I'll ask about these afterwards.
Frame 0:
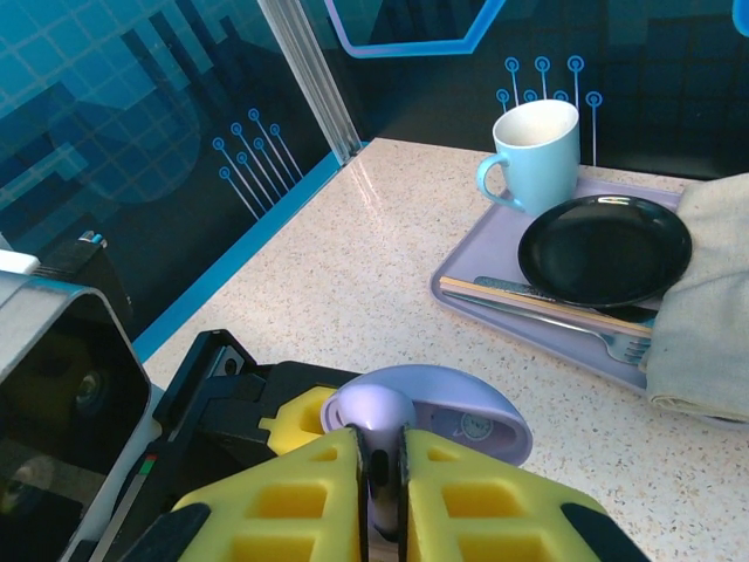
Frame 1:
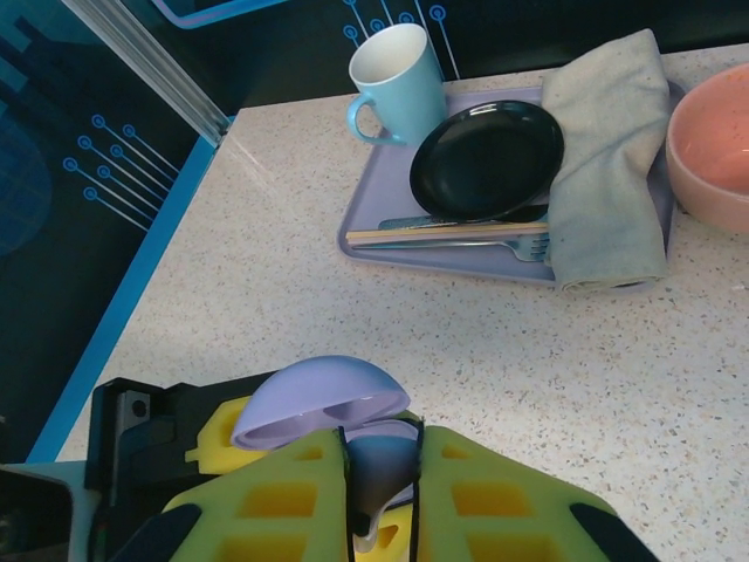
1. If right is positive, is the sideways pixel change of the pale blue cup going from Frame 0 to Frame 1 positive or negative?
Negative.
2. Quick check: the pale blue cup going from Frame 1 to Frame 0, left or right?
Right.
